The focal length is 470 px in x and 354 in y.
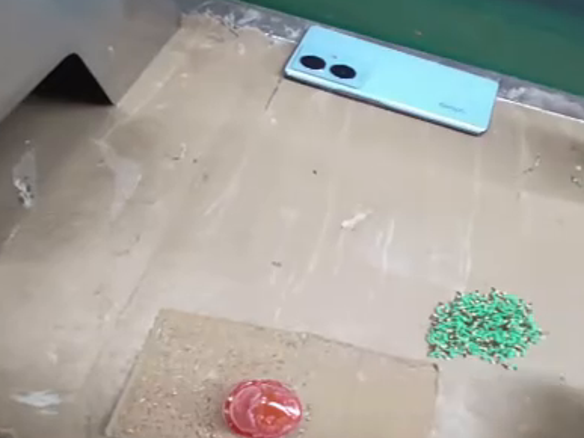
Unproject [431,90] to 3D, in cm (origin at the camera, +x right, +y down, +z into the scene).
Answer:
(10.4, -12.7, 38.9)

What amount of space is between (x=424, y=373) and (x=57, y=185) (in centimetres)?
26.0

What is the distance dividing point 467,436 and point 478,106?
0.306 metres

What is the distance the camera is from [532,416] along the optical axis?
0.875 feet

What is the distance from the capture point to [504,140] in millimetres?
391

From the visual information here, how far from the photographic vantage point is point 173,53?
35.7 centimetres

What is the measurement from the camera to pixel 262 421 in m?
0.197

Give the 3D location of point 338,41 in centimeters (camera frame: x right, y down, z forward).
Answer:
(3.4, -18.3, 39.8)

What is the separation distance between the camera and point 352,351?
0.852ft

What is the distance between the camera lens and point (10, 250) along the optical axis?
9.83 inches

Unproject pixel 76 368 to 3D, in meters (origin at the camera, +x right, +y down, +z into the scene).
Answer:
(-0.110, 0.101, 0.222)

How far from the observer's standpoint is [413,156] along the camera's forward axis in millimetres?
358

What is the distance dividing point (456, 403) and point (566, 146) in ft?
0.923

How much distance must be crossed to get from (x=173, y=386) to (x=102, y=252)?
10.6 centimetres

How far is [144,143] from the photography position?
308mm

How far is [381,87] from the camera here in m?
0.378
